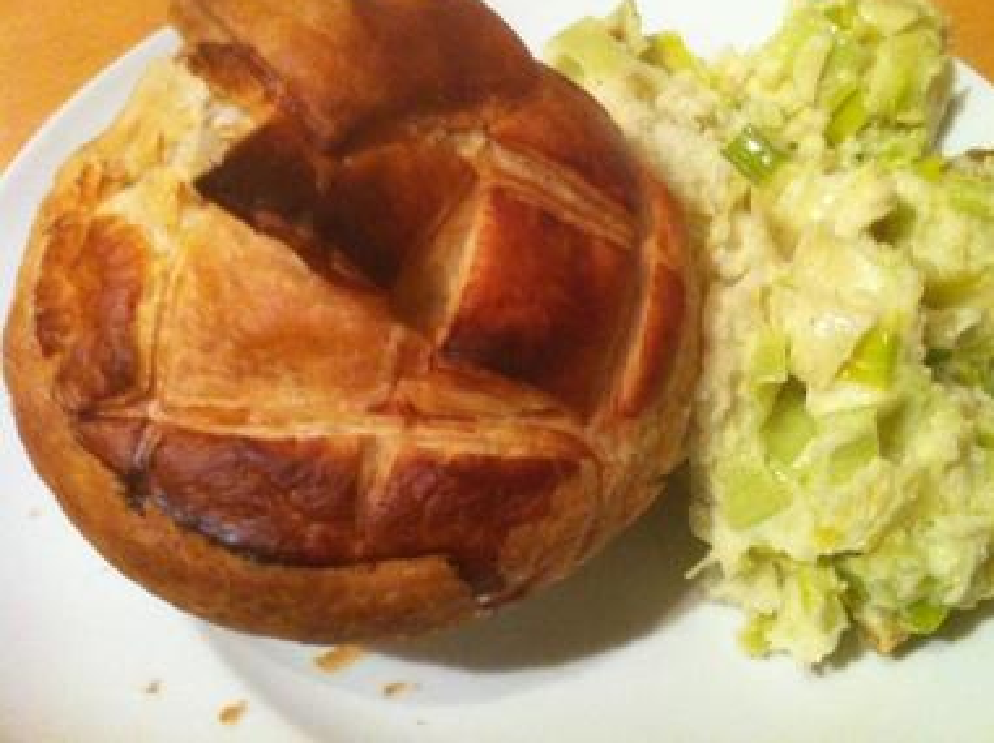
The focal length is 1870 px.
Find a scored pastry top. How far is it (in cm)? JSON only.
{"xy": [369, 285], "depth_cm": 35.4}
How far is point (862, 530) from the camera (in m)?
0.39
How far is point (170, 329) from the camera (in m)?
0.35
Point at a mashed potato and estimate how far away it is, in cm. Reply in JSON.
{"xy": [883, 329], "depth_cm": 39.8}
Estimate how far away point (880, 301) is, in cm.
40.0
